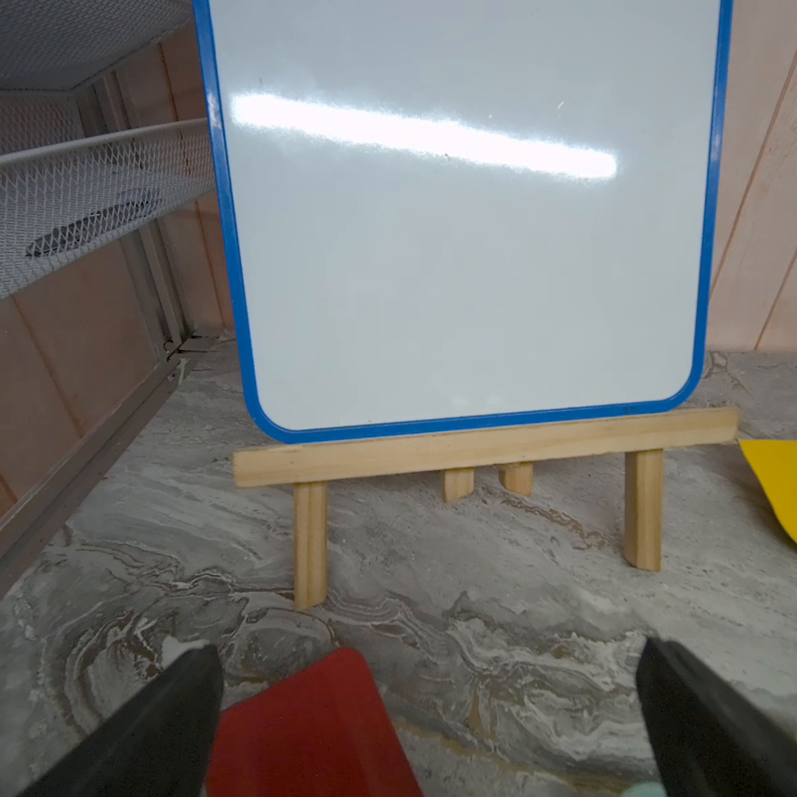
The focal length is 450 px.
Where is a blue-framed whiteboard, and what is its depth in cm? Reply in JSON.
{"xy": [467, 206], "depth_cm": 16.7}
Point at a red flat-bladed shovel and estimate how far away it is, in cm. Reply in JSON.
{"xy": [309, 730], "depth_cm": 17.6}
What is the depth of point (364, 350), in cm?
16.9
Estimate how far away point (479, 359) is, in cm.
17.7
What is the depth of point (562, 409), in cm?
18.7
